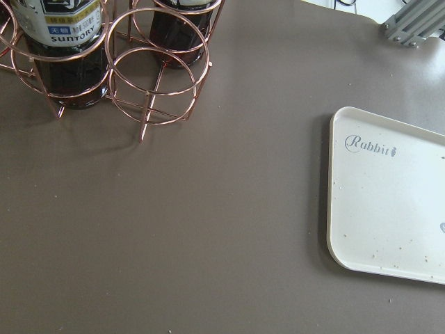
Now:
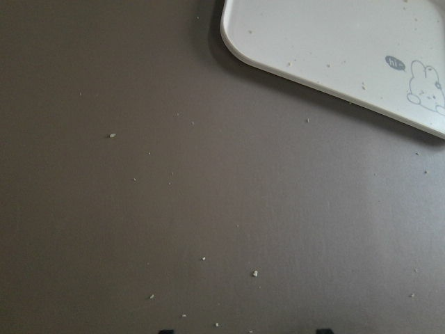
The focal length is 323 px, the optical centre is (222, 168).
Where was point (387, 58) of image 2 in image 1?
[441, 225]
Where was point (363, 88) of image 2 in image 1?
[426, 261]
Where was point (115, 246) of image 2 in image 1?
out of view
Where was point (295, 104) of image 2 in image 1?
[380, 289]
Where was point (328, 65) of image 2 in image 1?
[400, 247]
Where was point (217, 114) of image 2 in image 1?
[331, 312]
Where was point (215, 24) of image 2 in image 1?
[322, 236]
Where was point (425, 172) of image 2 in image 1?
out of view
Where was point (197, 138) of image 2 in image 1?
out of view
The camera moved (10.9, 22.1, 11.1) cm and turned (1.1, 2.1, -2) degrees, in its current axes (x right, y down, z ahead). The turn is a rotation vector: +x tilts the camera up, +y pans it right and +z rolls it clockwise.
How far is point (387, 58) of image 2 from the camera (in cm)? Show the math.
Same point in image 1: (441, 225)
Lens distortion: small
Without the rotation = (441, 225) rotated by (-1.1, -2.1, 2) degrees = (423, 237)
Shift in y = 237 - 58 = 179 px
Pixels from centre = 237 - 168 = 69 px
Depth = (focal length * move down - pixels from centre * move ahead) / shift = (323 * 22.1 - 69 * 11.1) / 179 = (7138.3 - 765.9) / 179 = 6372.4 / 179 = 35.6 cm
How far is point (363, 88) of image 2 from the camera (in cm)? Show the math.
Same point in image 1: (426, 261)
Lens distortion: small
Without the rotation = (426, 261) rotated by (-1.1, -2.1, 2) degrees = (408, 272)
Shift in y = 272 - 88 = 184 px
Pixels from centre = 272 - 168 = 104 px
Depth = (focal length * move down - pixels from centre * move ahead) / shift = (323 * 22.1 - 104 * 11.1) / 184 = (7138.3 - 1154.4) / 184 = 5983.9 / 184 = 32.5 cm
